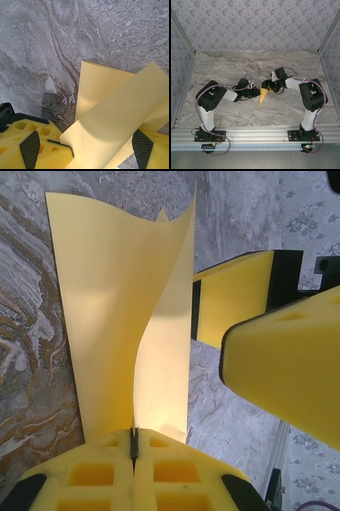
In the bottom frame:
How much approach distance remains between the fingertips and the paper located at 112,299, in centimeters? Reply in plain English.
The gripper's remaining advance to be level with the paper located at 112,299 is 2.8 cm.

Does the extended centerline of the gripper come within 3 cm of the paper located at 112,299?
no

